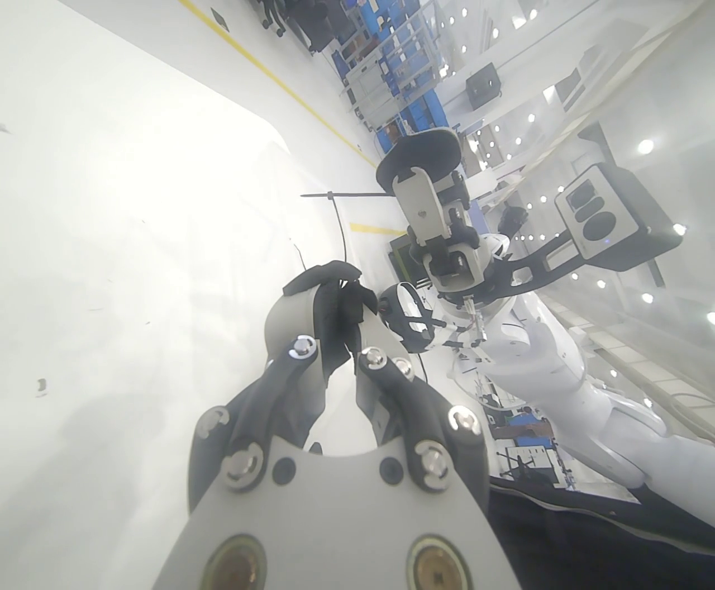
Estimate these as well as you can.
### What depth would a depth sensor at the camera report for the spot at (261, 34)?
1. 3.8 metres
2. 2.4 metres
2

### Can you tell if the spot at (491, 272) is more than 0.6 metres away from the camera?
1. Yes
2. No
2

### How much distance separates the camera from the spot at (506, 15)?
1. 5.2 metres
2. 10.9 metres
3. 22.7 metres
1

